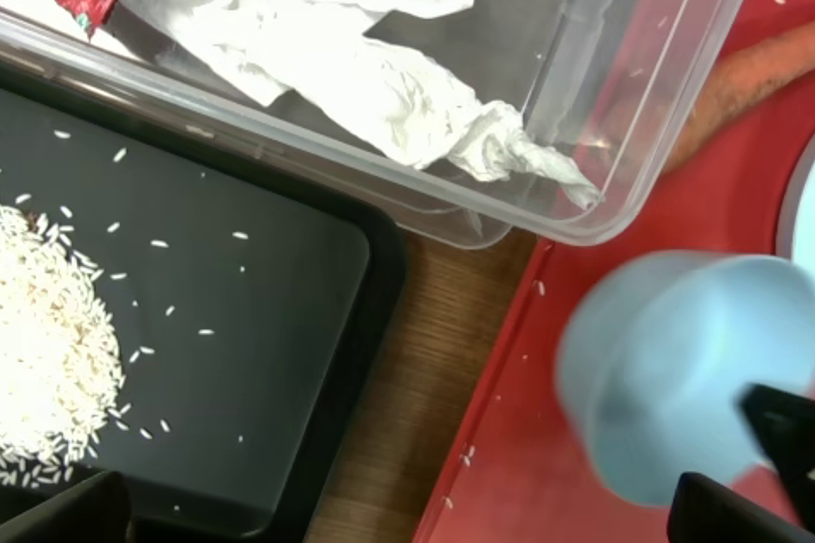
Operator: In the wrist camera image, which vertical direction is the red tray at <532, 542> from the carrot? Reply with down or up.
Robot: Down
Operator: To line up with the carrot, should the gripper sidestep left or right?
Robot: Right
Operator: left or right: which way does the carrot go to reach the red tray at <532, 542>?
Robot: Left
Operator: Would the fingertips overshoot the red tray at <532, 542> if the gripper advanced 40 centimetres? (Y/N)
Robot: Y
